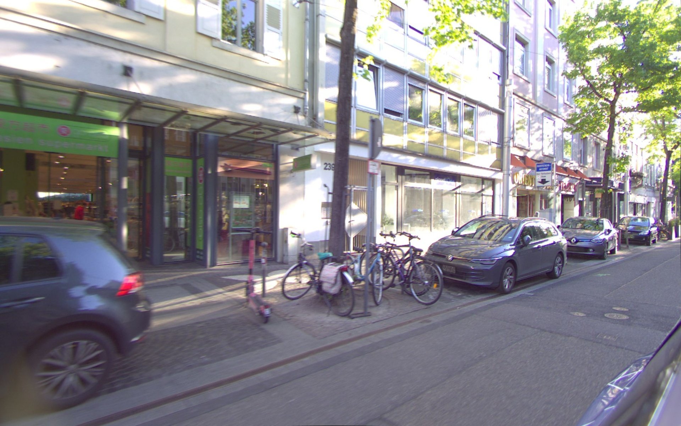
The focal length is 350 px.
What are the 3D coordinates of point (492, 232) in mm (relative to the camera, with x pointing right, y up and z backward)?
(4015, -587, -9054)

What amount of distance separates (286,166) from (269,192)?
85 cm

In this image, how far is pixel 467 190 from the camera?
63.9 feet

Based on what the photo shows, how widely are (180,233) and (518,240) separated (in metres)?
7.88

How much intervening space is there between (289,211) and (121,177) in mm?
4049

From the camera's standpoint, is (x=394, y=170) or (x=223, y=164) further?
(x=394, y=170)

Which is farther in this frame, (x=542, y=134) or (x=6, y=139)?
(x=542, y=134)

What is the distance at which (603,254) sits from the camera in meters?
12.5

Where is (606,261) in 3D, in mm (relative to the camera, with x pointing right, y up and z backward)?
(8793, -1655, -11445)

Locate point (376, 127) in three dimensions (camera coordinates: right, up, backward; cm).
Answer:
(59, 116, -522)

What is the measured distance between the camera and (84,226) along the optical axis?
310 centimetres

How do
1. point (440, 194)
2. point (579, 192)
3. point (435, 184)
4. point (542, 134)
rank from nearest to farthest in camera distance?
point (435, 184) < point (440, 194) < point (542, 134) < point (579, 192)

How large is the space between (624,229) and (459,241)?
12965 mm

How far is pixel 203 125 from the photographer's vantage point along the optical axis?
7.39 metres

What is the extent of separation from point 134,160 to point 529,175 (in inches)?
774

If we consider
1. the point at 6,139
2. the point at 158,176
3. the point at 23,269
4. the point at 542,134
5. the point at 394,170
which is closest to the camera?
the point at 23,269

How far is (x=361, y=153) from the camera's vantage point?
1108 cm

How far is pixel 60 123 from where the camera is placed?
6.69 m

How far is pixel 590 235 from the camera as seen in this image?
1242 centimetres

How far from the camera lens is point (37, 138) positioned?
21.4 ft

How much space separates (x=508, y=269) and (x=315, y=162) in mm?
4908

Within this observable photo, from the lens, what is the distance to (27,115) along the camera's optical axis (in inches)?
251

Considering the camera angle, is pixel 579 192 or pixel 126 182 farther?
pixel 579 192
